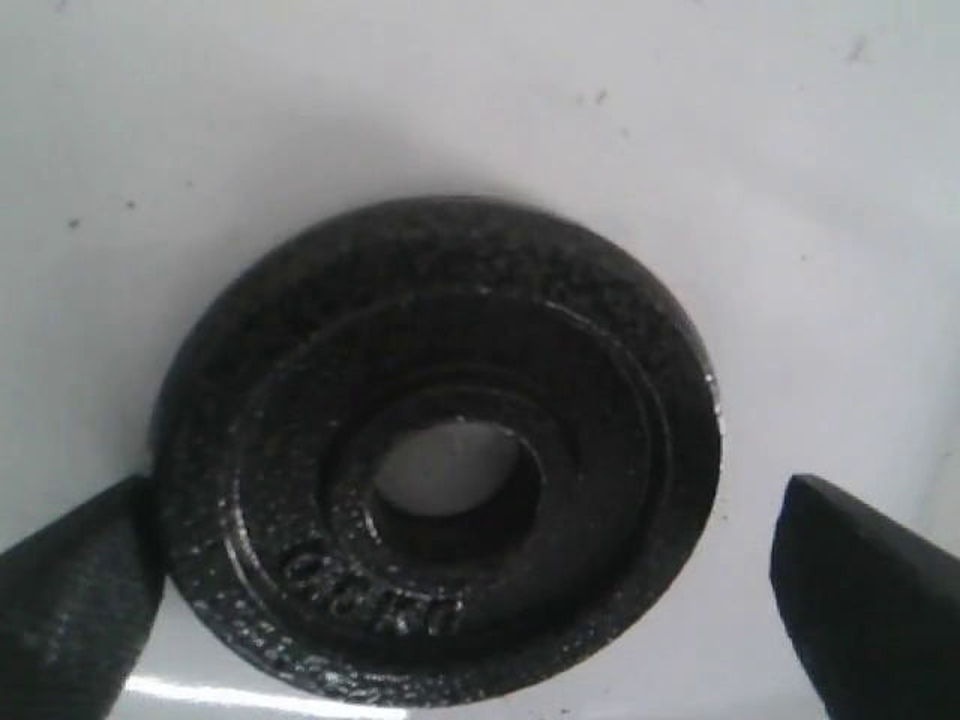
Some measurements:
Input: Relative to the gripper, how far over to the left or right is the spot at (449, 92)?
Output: 0.4 centimetres to the left
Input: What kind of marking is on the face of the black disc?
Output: It has raised lettering in the same black as the disc.
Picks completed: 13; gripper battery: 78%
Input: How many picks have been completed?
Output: 13 picks
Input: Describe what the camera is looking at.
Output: A round black weight plate with a hole in its middle lies on a whitish surface with a few dark specks. Dark gripper fingers reach in from the lower left and lower right, and there is a bright streak of reflected light near the bottom.
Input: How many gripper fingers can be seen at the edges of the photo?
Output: Two gripper fingers can be seen.
